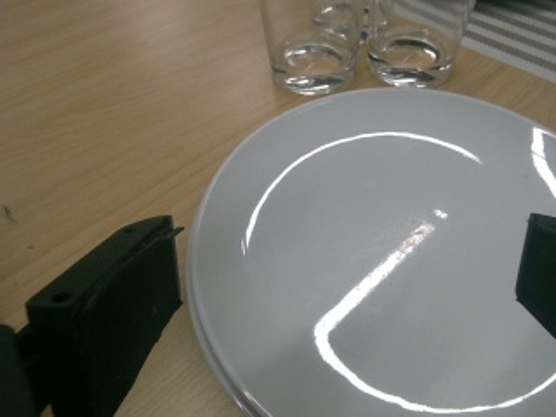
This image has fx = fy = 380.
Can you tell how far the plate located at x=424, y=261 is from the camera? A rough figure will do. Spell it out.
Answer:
eighteen centimetres
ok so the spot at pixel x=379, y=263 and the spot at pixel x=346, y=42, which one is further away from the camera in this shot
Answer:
the spot at pixel x=346, y=42
